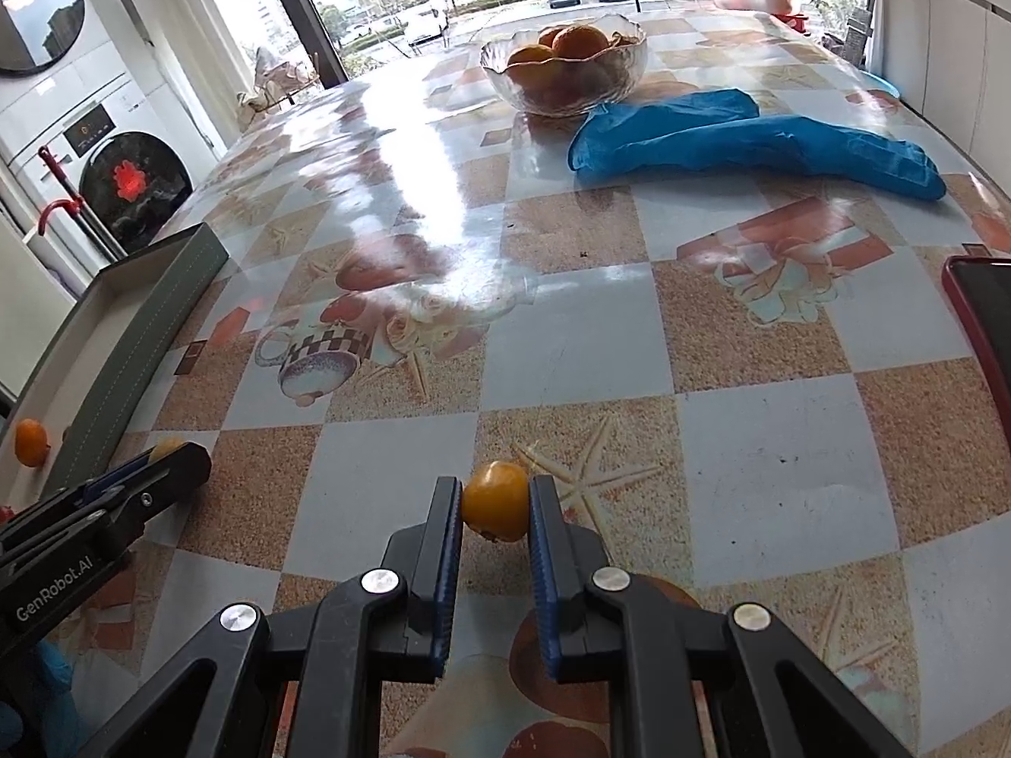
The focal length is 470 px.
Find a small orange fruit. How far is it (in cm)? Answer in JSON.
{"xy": [492, 498], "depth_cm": 11.0}
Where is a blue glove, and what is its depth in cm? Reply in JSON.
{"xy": [694, 131], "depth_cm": 19.8}
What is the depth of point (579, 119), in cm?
28.4
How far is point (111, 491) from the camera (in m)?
0.126
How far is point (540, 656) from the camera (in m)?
0.107
